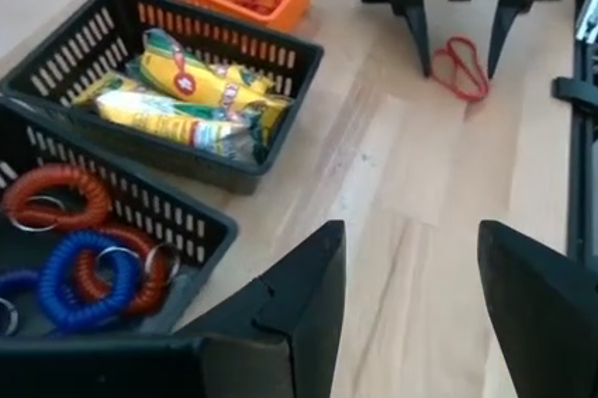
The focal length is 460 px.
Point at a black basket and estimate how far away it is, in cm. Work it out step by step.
Pixel: (93, 44)
Opposite edges: (44, 42), (292, 124)
Span in pixels = sqrt((292 - 44)^2 + (124 - 42)^2) = 261 px
Real span ≈ 15.6 cm
Distance from the camera = focal length * real span / span in pixels = 460 * 15.6 / 261 = 27.5 cm
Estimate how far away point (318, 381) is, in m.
0.076
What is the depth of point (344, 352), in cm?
25.0
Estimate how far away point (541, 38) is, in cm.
45.6
